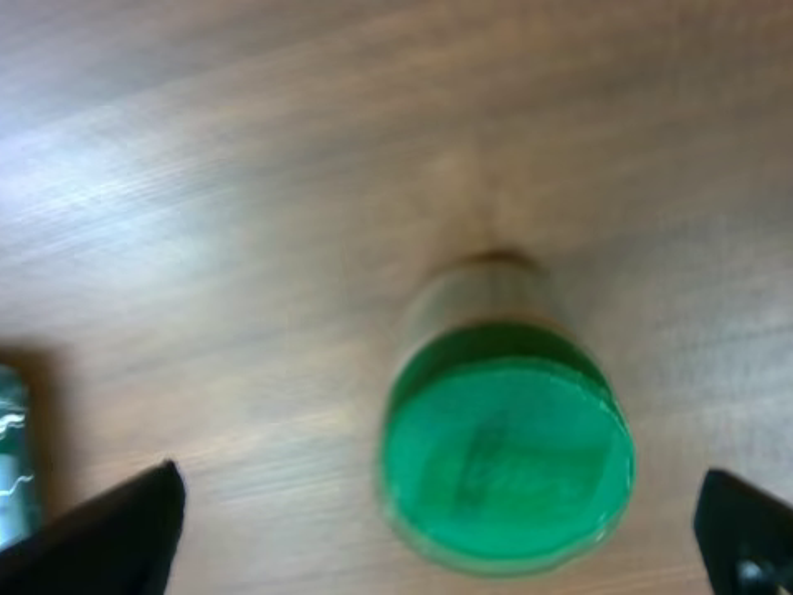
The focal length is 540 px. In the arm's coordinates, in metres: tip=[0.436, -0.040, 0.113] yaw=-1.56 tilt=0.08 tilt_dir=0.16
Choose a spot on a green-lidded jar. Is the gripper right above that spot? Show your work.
Green-lidded jar: pixel (508, 460)
Where the gripper would land: (440, 406)
Offset right in the picture ≈ 0.015 m
Offset up in the picture ≈ -0.013 m
Picture right, in the arm's axes = (cos(yaw), sin(yaw)) = (cos(-1.56), sin(-1.56)) = (0.011, -1.000)
Picture up, in the arm's axes = (-sin(yaw), cos(yaw)) = (1.000, 0.011)
Move = offset right * picture right + offset up * picture up = 0.015 * (0.011, -1.000) + (-0.013) * (1.000, 0.011) = (-0.013, -0.015) m
New position = tip + move = (0.436, -0.040) + (-0.013, -0.015) = (0.423, -0.055) m
Length of the move = sqrt((-0.013)^2 + (-0.015)^2) = 0.01985 m
Lined up (within 0.02 m)? 0.01985 < 0.02, so yes
